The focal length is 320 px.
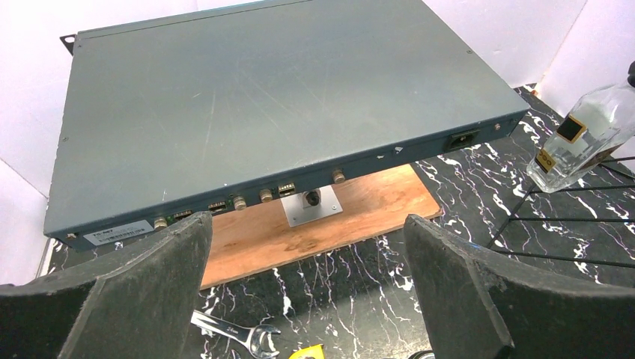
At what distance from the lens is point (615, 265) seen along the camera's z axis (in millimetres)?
514

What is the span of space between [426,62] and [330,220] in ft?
1.029

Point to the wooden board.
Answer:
[352,216]

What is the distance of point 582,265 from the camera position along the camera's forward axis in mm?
516

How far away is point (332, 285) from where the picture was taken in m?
0.515

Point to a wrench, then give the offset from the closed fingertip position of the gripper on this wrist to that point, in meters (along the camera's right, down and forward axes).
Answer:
(232, 333), offset (-0.113, 0.204, 0.322)

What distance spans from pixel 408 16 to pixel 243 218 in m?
0.411

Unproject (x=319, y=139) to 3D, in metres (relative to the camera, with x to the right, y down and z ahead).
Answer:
(0.007, -0.039, 0.291)

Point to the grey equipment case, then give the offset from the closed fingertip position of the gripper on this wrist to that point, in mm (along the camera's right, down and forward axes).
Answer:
(247, 105), offset (-61, -94, 168)

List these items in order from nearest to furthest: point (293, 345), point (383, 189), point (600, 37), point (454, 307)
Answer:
point (454, 307)
point (293, 345)
point (383, 189)
point (600, 37)

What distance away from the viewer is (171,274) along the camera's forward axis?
0.107 metres

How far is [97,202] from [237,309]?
305 millimetres

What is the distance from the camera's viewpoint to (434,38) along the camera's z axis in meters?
0.379

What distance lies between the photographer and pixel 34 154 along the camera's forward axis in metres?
0.593

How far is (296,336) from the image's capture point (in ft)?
1.535

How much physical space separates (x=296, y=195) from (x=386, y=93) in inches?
12.63

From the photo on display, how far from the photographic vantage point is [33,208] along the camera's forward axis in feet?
2.052

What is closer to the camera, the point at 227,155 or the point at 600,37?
the point at 227,155

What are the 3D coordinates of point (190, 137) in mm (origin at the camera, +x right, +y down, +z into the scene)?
(-110, -41, 294)

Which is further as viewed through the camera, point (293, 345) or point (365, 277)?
point (365, 277)
